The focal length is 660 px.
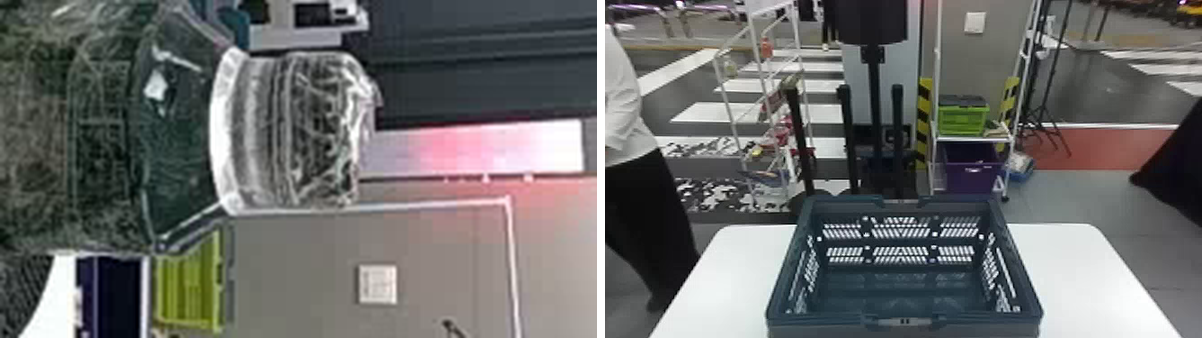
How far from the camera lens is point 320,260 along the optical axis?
227.6cm

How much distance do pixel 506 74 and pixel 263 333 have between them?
1.217m

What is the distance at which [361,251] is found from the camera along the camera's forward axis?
7.423ft

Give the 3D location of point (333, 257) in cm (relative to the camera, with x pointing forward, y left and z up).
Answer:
(227.3, -11.6, -29.5)

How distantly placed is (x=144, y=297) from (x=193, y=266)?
171mm

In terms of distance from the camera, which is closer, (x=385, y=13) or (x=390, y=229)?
(x=385, y=13)

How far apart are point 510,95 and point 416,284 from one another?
0.845 metres

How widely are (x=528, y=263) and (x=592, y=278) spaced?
0.662ft

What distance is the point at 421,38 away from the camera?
1.534m

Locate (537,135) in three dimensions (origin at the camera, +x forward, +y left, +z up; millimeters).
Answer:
(2259, -809, 117)

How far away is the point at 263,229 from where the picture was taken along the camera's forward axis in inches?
91.04

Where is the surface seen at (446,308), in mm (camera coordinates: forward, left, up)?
(2209, -480, -454)

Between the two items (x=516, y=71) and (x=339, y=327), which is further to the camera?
(x=339, y=327)

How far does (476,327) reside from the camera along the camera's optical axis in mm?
2193

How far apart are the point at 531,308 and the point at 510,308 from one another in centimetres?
6.9

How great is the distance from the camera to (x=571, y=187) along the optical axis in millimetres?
2201

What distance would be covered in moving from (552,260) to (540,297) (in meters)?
0.124

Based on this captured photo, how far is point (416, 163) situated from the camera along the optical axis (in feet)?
7.563

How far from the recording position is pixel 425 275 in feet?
7.313

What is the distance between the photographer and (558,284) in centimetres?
217.6
